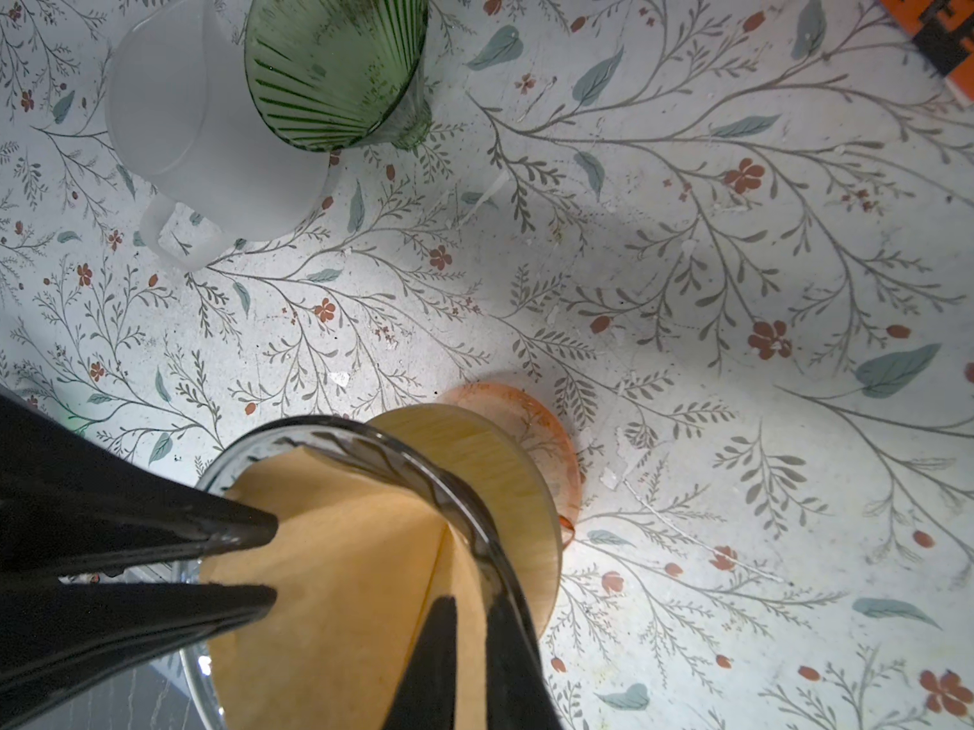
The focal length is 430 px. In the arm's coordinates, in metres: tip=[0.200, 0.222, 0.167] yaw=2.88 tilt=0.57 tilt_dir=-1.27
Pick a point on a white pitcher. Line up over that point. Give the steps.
White pitcher: pixel (192, 137)
Spot straight below the gripper: (523, 532)
Offset right in the image ≈ -0.166 m
Offset up in the image ≈ 0.163 m
Image right, in the arm's axes = (cos(yaw), sin(yaw)) = (cos(2.88), sin(2.88)) = (-0.966, 0.259)
Image up, in the arm's axes = (-sin(yaw), cos(yaw)) = (-0.259, -0.966)
Move = offset right * image right + offset up * image up = -0.166 * (-0.966, 0.259) + 0.163 * (-0.259, -0.966) = (0.118, -0.200) m
New position = tip + move = (0.200, 0.222) + (0.118, -0.200) = (0.318, 0.022) m
Length of the move = sqrt(0.118^2 + (-0.200)^2) = 0.232 m
Already lined up (within 0.02 m)? 0.232 >= 0.02, so no
